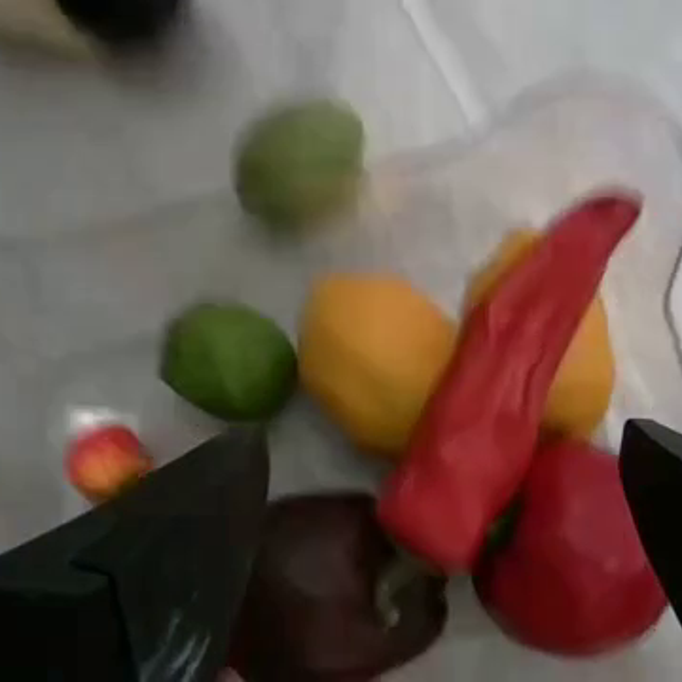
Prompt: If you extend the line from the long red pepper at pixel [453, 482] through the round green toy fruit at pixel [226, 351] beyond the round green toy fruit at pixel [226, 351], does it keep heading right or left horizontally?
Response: left

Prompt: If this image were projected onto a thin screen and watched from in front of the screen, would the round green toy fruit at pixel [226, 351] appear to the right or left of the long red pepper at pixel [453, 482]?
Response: left

